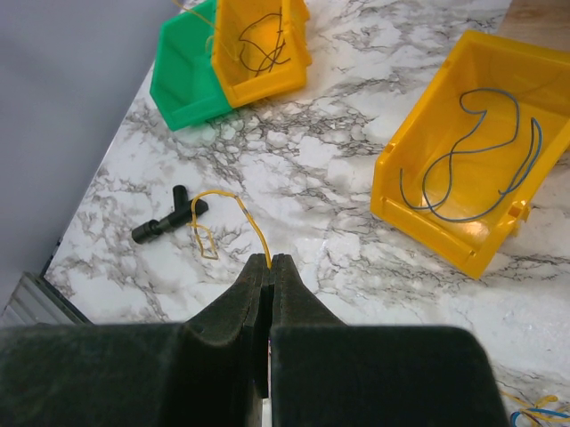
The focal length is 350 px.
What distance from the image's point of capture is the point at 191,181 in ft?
1.79

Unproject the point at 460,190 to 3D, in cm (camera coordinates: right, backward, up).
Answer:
(17.2, -34.7, 2.5)

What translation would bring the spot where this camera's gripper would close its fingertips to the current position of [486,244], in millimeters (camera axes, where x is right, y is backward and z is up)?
(162, -122, -3)

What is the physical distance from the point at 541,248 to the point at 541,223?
0.91 inches

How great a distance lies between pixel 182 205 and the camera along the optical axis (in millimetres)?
513

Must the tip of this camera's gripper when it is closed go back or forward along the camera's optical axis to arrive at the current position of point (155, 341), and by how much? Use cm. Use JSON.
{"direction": "back", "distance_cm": 11.6}

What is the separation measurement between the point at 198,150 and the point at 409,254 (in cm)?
36.5

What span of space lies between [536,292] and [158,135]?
1.942 feet

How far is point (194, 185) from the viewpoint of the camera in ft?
1.77

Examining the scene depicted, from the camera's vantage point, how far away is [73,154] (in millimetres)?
693

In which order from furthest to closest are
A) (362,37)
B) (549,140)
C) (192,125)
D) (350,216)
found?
1. (192,125)
2. (362,37)
3. (350,216)
4. (549,140)

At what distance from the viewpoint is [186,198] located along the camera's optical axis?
525 mm

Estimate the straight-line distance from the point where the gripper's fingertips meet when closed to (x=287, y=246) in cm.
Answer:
28.0

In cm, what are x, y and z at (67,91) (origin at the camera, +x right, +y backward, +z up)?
(-41.7, -65.5, 23.6)

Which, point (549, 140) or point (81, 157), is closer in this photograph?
point (549, 140)

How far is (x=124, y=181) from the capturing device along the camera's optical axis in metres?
0.63

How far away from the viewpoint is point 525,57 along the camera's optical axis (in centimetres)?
27.5

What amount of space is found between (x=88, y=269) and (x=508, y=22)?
0.69m

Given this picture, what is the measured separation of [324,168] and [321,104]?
0.10 meters

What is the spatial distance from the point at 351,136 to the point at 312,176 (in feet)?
0.23

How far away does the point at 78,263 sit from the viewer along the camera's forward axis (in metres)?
0.62

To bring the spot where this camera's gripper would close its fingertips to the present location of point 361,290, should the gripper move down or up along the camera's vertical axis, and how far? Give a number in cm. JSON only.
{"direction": "down", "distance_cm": 6.0}

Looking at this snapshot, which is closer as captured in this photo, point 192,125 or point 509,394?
point 509,394

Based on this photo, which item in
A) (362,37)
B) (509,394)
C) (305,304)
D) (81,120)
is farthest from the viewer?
(81,120)

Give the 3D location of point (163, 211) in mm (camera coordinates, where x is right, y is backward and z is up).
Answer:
(-197, -554, 7)

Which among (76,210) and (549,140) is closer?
(549,140)

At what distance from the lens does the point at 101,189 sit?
65.4 centimetres
